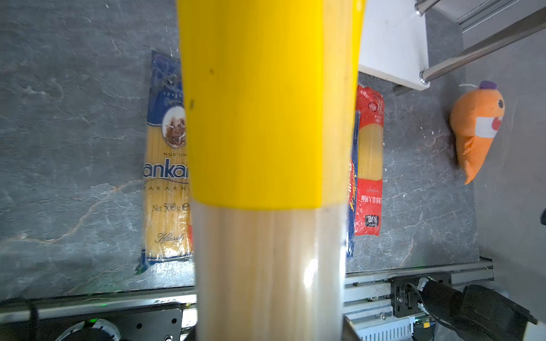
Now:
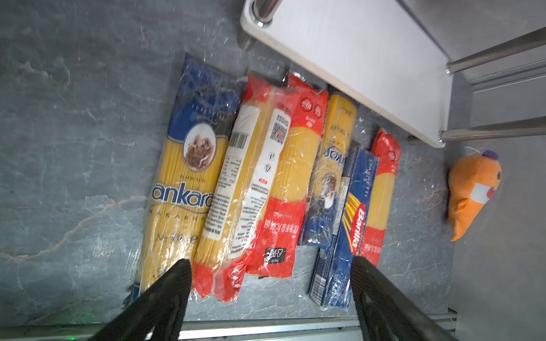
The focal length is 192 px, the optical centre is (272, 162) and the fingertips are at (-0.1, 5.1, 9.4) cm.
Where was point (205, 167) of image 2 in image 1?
[184, 143]
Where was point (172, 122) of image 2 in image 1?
[149, 110]
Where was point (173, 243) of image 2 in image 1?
[167, 211]
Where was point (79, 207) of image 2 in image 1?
[87, 196]
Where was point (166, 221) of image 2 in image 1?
[158, 193]
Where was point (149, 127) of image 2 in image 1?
[133, 121]
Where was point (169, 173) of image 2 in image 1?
[154, 153]
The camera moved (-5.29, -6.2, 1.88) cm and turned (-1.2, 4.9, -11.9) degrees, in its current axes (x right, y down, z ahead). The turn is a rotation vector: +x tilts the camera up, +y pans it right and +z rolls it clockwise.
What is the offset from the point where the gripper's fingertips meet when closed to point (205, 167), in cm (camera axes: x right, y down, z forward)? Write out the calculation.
Same point in image 1: (184, 143)
Lens distortion: small
With the camera's turn undone = (184, 143) rotated by (1.2, -4.9, 11.9) degrees = (170, 118)
Disparity in y = 118 - 167 = -49 px
Pixels from centre = 118 - 162 = -44 px
Depth = (focal length * move down - pixels from centre * move ahead) / disparity = (192 * (-6.2) - (-44) * 1.88) / (-49) = (-1190.4 - (-82.72)) / (-49) = -1107.68 / (-49) = 22.6 cm
Right of the camera = (x - centre x) * depth / focal length = (205 - 272) * 22.6 / 192 = -7.9 cm
Down from the camera = (y - centre y) * depth / focal length = (167 - 162) * 22.6 / 192 = 0.6 cm
From the fingertips = (right, down, depth) - fingertips = (-7.9, 0.6, 22.6) - (-0.1, 5.1, 9.4) = (-7.8, -4.5, 13.2) cm
If I closed now, would that point be between the fingertips? no
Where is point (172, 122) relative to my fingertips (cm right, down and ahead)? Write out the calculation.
Same point in image 1: (149, 110)
Lens distortion: small
With the camera's turn undone = (149, 110) rotated by (1.2, -4.9, 11.9) degrees = (139, 75)
Disparity in y = 75 - 122 = -47 px
Pixels from centre = 75 - 162 = -87 px
Depth = (focal length * move down - pixels from centre * move ahead) / disparity = (192 * (-6.2) - (-87) * 1.88) / (-47) = (-1190.4 - (-163.56)) / (-47) = -1026.84 / (-47) = 21.8 cm
Right of the camera ≈ -11.4 cm
Down from the camera ≈ -4.2 cm
From the fingertips = (right, down, depth) - fingertips = (-11.4, -4.2, 21.8) - (-0.1, 5.1, 9.4) = (-11.3, -9.3, 12.4) cm
If I closed now, would that point be between the fingertips? no
